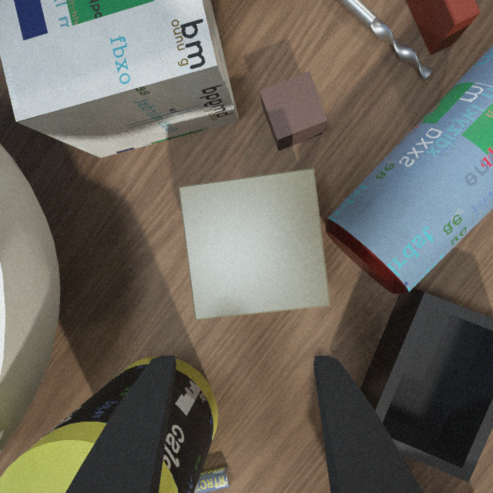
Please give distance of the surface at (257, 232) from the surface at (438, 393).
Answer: 0.141 m
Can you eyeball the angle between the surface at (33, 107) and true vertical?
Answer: 90 deg
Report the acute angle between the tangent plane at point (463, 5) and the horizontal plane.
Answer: 0 deg
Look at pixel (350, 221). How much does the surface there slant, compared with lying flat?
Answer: 45 deg
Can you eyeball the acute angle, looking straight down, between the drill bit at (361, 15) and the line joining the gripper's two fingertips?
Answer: 44 deg
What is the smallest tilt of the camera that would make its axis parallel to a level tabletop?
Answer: 84 deg
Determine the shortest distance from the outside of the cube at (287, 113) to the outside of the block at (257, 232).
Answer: 0.021 m
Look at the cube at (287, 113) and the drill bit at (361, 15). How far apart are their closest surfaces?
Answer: 0.045 m
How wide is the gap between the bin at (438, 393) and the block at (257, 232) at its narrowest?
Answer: 0.043 m
